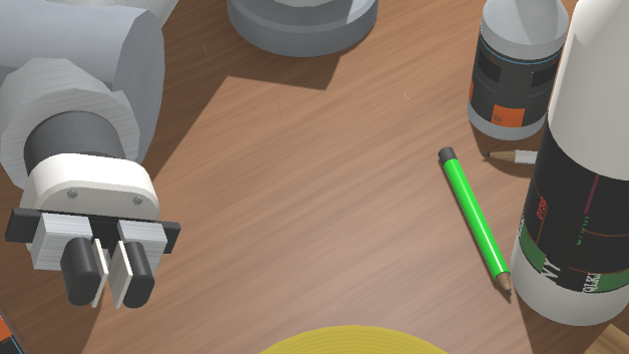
In this image, which is closer: the marker at x=476, y=219 or the point at x=312, y=54?
A: the marker at x=476, y=219
B: the point at x=312, y=54
A
Tell me the distance between the point at x=194, y=216 and the marker at x=476, y=219.
A: 4.5 cm
B: 20.7 cm
C: 9.6 cm
D: 2.1 cm
B
Estimate the distance from the camera to the bottle at x=622, y=124.
A: 230.0 cm
B: 56.6 cm
C: 463.6 cm
D: 114.1 cm
B
In terms of depth, which comes first from the camera: the point at x=28, y=206 or the point at x=543, y=65?
A: the point at x=543, y=65
B: the point at x=28, y=206
B
